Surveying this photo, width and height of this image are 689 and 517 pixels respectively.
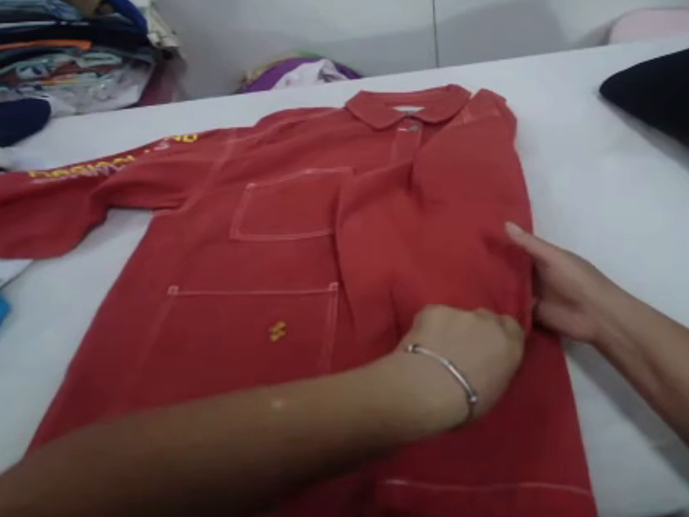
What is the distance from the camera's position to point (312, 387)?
33.3 centimetres

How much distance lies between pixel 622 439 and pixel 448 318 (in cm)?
18.8

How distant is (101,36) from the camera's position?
1022mm

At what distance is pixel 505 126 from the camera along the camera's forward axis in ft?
2.058

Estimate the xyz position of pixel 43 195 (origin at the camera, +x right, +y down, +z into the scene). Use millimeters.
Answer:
(-369, -104, 648)

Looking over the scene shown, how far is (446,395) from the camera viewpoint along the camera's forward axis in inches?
13.58

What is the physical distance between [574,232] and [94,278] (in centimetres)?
53.8

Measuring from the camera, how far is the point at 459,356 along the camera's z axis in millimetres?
363

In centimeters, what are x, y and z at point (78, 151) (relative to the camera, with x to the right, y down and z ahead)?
(-41.2, -21.7, 78.6)

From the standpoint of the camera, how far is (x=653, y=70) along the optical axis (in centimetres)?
67.4

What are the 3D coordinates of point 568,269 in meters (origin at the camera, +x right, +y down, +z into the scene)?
(0.179, 0.010, 0.427)

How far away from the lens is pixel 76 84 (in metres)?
1.088

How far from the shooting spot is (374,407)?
33.3 cm

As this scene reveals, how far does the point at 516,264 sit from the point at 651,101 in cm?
45.1

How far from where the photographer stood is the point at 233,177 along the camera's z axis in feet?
2.257
